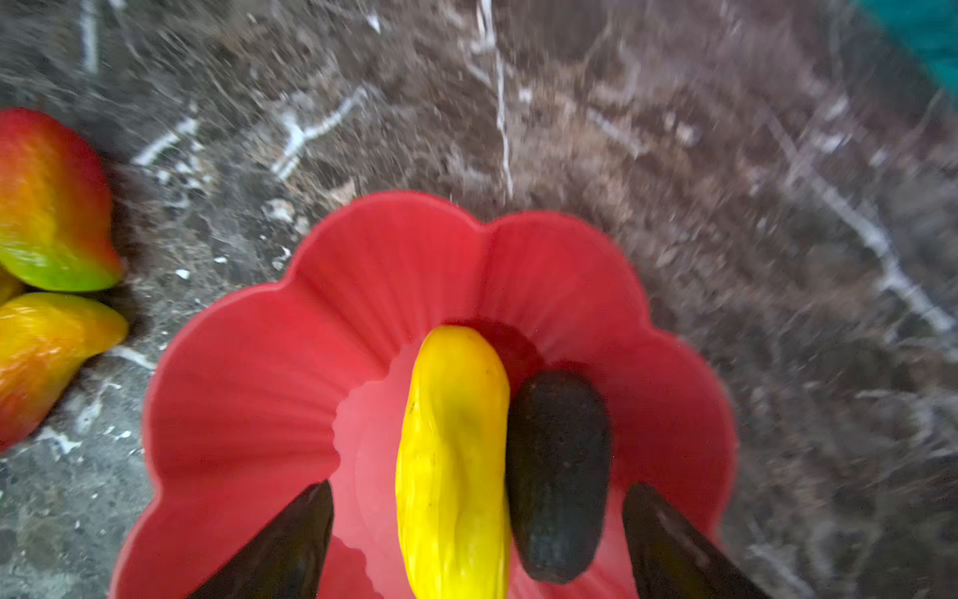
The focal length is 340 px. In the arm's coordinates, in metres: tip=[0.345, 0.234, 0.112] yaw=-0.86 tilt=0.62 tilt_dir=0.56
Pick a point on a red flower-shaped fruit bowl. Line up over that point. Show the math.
Red flower-shaped fruit bowl: at (277, 394)
Spot straight below the gripper: (462, 463)
Error right in the picture ≈ -0.085 m
Error up in the picture ≈ 0.023 m
Picture right, in the arm's axes = (cos(yaw), sin(yaw)) = (cos(-0.86), sin(-0.86)) = (0.652, -0.758)
Picture up, in the arm's axes = (-sin(yaw), cos(yaw)) = (0.758, 0.652)
Move = error right · picture right + error up · picture up = -0.085 · (0.652, -0.758) + 0.023 · (0.758, 0.652) = (-0.038, 0.079) m
Target = tip + move = (0.345, 0.234) + (-0.038, 0.079) = (0.307, 0.313) m
Distance to move = √((-0.038)² + 0.079²) = 0.088 m
Already lined up (within 0.02 m)? 0.088 ≥ 0.02, so no
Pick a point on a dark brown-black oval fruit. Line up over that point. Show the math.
Dark brown-black oval fruit: at (560, 435)
Spot straight below the gripper: (462, 463)
Error right in the picture ≈ 0.044 m
Error up in the picture ≈ 0.005 m
Picture right, in the arm's axes = (cos(yaw), sin(yaw)) = (cos(-0.86), sin(-0.86)) = (0.652, -0.758)
Picture up, in the arm's axes = (-sin(yaw), cos(yaw)) = (0.758, 0.652)
Move = error right · picture right + error up · picture up = 0.044 · (0.652, -0.758) + 0.005 · (0.758, 0.652) = (0.032, -0.030) m
Target = tip + move = (0.345, 0.234) + (0.032, -0.030) = (0.377, 0.204) m
Distance to move = √(0.032² + (-0.030)²) = 0.044 m
Already lined up (within 0.02 m)? 0.044 ≥ 0.02, so no
